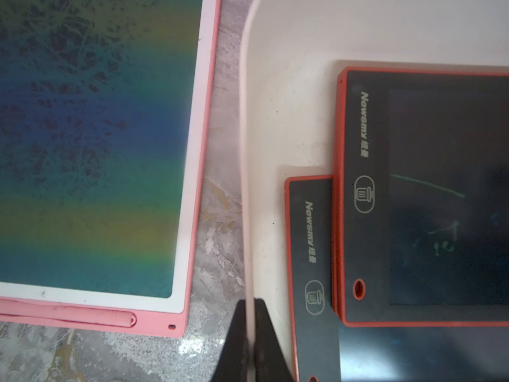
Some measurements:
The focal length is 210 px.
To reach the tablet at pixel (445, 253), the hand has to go right.
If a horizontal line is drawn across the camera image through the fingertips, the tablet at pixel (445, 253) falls above it.
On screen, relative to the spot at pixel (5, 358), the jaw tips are higher.
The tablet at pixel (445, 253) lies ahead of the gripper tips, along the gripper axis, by 3.9 centimetres.
